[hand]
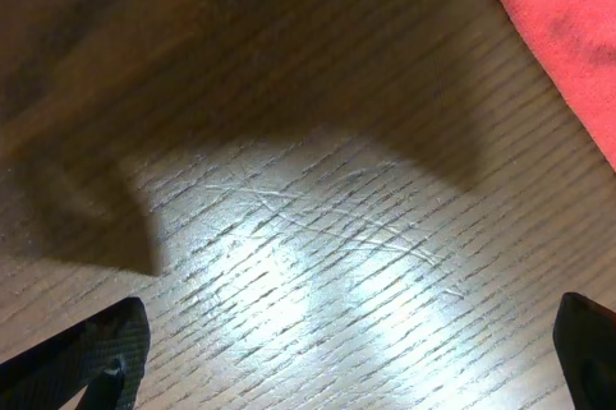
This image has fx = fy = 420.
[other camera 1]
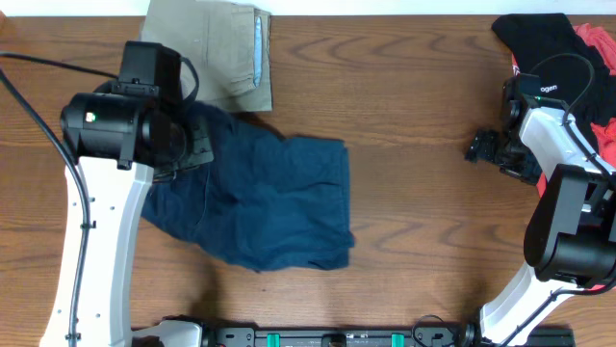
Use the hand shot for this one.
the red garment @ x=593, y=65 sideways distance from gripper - 6.2 centimetres to the right.
